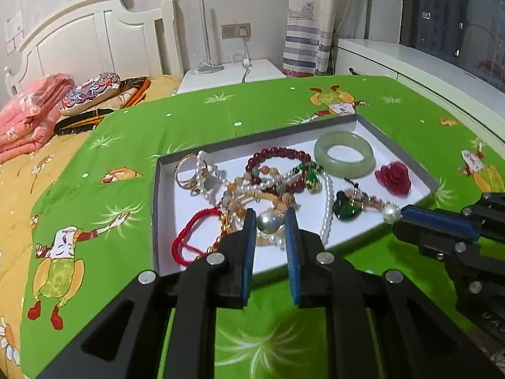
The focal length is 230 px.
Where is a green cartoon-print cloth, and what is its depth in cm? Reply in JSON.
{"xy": [270, 345], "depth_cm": 12.5}
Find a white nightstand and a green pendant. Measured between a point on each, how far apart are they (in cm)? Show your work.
White nightstand: at (262, 70), depth ≈ 111.2 cm
Green pendant: at (345, 209), depth ≈ 21.0 cm
Difference across the image ≈ 52.7 cm
Depth difference = 111.2 - 21.0 = 90.2 cm
Distance = sqrt(difference across the image^2 + depth difference^2) = sqrt(52.7^2 + 90.2^2) = 104.5 cm
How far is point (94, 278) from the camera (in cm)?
15.3
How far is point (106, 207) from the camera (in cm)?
22.7
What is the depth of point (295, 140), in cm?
30.3
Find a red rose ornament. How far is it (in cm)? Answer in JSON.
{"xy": [392, 176], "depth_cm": 22.7}
